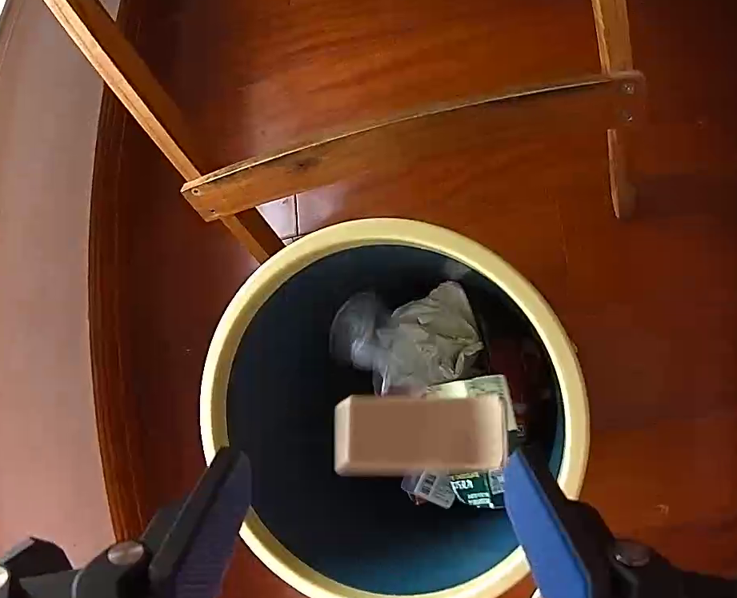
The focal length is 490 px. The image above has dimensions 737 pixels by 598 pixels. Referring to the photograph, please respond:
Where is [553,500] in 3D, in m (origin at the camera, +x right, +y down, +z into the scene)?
(0.038, 0.041, 0.090)

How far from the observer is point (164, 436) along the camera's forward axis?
2.120ft

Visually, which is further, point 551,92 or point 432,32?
point 432,32

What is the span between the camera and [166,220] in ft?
2.19

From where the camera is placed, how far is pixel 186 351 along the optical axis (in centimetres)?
63.7

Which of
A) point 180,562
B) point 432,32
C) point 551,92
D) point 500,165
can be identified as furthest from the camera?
point 432,32

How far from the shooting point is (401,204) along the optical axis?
53.2cm

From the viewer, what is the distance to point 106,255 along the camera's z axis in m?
0.65

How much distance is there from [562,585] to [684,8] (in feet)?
2.09

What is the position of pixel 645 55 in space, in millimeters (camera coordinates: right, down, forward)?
(310, -282, 441)

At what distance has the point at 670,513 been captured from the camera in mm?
398

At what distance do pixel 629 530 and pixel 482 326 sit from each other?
0.29 meters

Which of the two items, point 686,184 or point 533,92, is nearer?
point 533,92

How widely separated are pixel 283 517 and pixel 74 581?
0.872 ft

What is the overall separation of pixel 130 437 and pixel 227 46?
0.61 meters

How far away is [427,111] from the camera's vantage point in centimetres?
35.6

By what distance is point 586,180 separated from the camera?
459 millimetres

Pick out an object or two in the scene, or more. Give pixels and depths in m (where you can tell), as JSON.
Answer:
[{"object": "tan box", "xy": [418, 432]}, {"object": "bin", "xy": [217, 416], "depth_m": 0.302}]
